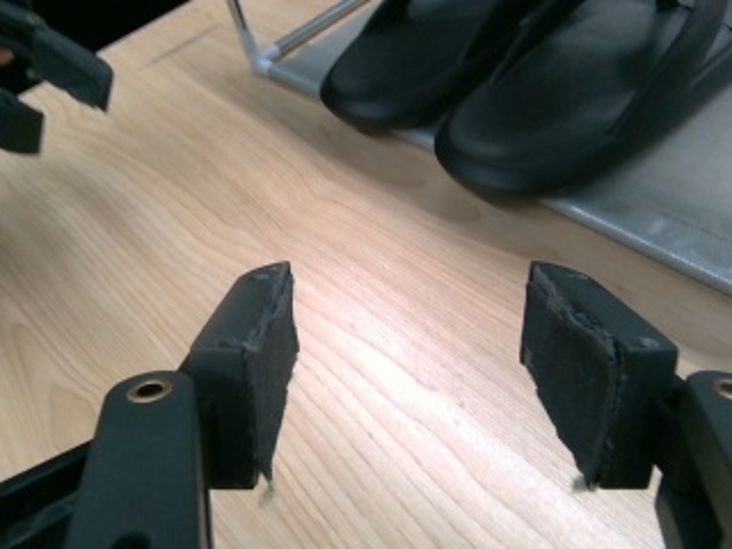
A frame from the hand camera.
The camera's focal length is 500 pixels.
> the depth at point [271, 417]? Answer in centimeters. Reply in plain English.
Point [271, 417] appears at a camera distance of 8.0cm.
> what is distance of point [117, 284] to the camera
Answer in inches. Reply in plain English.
In camera coordinates, point [117, 284] has a depth of 11.5in.
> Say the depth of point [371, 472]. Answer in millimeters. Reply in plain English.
Looking through the camera, point [371, 472] is about 205mm away.
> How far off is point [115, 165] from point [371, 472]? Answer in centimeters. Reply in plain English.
The distance from point [371, 472] to point [115, 165] is 29.3cm.
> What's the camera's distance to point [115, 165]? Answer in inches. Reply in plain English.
Measured from the camera, point [115, 165] is 14.3in away.
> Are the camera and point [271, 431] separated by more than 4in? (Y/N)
N
